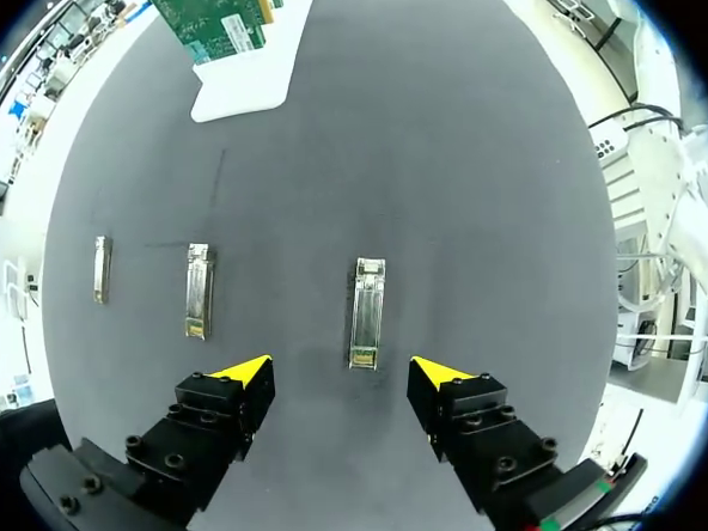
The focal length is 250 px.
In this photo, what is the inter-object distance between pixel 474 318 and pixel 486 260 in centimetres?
3.4

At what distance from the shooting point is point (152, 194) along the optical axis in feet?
0.465

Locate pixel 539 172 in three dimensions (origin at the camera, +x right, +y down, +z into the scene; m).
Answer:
(0.137, -0.068, 0.139)

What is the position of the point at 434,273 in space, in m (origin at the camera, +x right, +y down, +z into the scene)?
(0.044, 0.004, 0.132)

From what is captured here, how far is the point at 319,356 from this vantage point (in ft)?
0.420

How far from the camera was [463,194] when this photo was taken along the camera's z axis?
5.40 inches

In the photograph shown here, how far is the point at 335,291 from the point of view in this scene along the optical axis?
0.433 ft

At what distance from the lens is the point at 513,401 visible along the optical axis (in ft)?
0.395

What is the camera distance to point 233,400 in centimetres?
6.7

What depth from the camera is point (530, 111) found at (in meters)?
0.146

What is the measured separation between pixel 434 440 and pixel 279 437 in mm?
97

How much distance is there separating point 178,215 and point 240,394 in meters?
0.130

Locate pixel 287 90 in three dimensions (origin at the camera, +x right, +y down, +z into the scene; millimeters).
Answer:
(-48, -129, 148)

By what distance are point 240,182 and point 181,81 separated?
170 mm

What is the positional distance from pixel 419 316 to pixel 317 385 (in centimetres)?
6.7

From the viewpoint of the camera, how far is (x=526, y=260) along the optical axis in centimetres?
13.2

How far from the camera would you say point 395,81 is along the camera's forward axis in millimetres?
149

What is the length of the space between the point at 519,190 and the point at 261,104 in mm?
188
